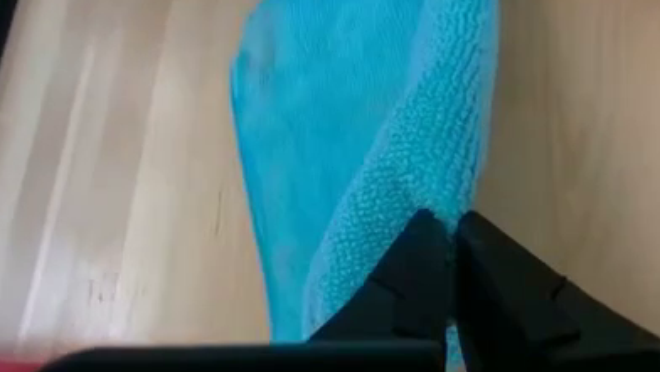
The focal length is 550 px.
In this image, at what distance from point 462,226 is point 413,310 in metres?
0.034

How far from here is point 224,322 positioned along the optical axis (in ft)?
0.851

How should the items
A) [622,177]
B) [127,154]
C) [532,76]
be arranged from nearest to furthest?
1. [622,177]
2. [532,76]
3. [127,154]

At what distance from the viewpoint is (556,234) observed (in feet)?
0.570

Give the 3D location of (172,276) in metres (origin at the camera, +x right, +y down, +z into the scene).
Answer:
(-0.078, 0.046, 0.291)

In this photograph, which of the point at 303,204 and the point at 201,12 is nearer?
the point at 303,204

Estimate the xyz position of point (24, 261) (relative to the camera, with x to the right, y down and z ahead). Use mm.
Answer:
(-201, 49, 390)

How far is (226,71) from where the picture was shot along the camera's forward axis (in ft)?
1.008

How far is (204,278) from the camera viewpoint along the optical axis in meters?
0.275

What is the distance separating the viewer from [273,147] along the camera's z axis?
0.249m

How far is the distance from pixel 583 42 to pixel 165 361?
0.187 m

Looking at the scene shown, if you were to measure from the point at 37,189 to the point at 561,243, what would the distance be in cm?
36.3

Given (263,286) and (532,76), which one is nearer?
(532,76)

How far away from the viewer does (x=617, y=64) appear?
0.173 meters

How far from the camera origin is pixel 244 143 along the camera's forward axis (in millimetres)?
263

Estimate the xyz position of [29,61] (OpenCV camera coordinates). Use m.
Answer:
(-0.248, -0.104, 0.477)

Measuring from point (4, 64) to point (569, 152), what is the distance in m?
0.507

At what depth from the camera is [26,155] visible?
17.03 inches

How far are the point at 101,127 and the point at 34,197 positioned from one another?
0.079 metres

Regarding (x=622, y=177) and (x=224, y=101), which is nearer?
(x=622, y=177)

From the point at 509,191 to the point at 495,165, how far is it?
0.43 inches

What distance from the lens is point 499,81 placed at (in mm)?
200

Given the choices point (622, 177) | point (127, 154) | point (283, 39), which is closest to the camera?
point (622, 177)
